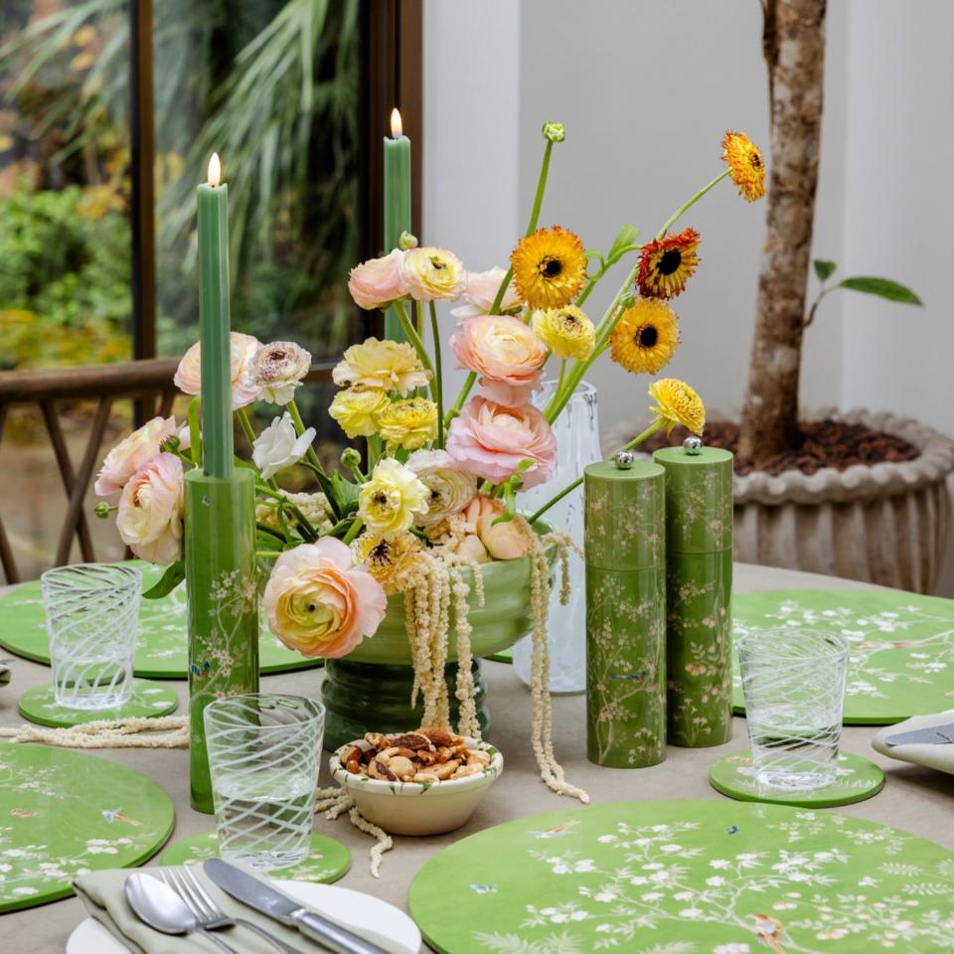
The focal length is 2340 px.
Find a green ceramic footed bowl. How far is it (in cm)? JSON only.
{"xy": [484, 619], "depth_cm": 146.8}
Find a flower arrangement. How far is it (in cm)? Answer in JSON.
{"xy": [428, 445], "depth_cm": 148.9}
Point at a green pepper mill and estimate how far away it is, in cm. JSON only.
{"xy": [625, 612], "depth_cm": 148.1}
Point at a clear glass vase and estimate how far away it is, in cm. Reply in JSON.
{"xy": [570, 521], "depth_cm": 166.0}
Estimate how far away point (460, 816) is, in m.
1.401
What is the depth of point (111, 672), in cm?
162.3
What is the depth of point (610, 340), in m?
1.495
